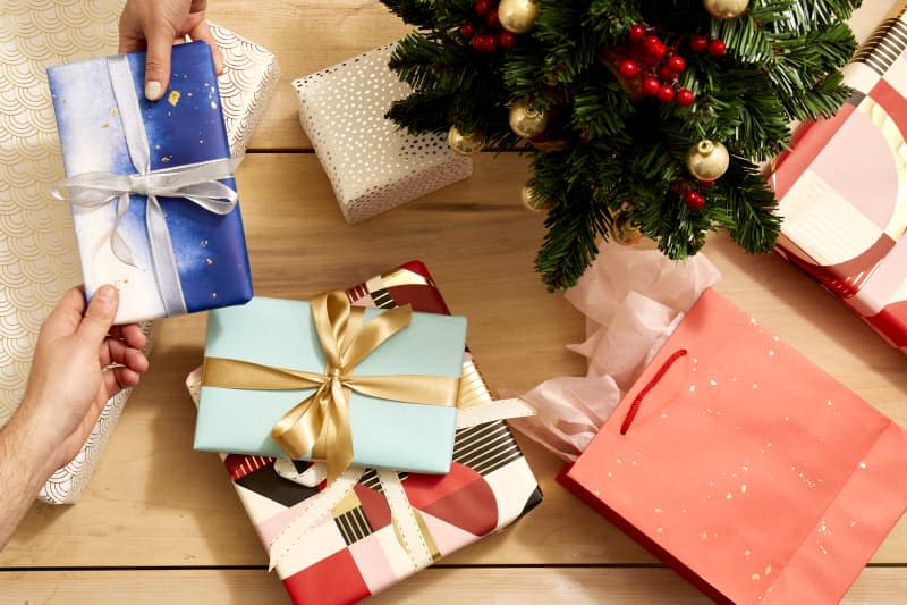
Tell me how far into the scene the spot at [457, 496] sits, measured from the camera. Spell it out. one thousand one hundred twelve millimetres
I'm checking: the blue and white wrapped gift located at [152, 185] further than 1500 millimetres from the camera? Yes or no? no
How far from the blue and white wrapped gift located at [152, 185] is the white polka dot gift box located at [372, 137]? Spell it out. two hundred thirty-six millimetres
